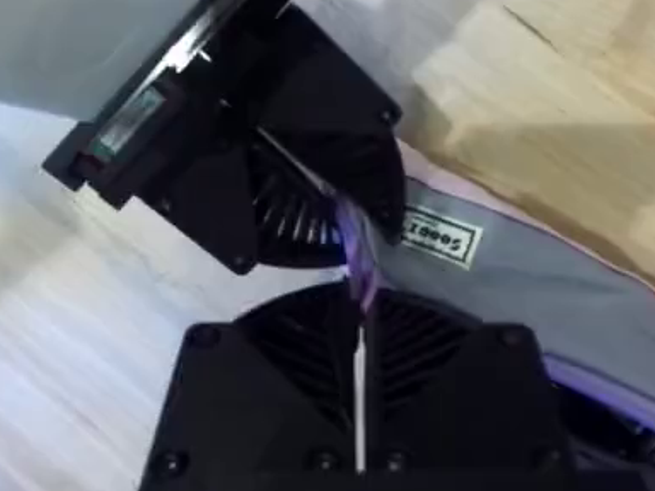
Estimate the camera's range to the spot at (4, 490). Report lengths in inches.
16.6 in.
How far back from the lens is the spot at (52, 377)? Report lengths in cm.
That's 40.0 cm.
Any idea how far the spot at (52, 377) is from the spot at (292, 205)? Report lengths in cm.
Approximately 24.5 cm.
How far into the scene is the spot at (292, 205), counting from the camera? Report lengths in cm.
Approximately 24.3 cm.
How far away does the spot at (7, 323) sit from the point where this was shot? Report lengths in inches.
Around 15.8 in.
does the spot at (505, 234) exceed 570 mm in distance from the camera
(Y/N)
N
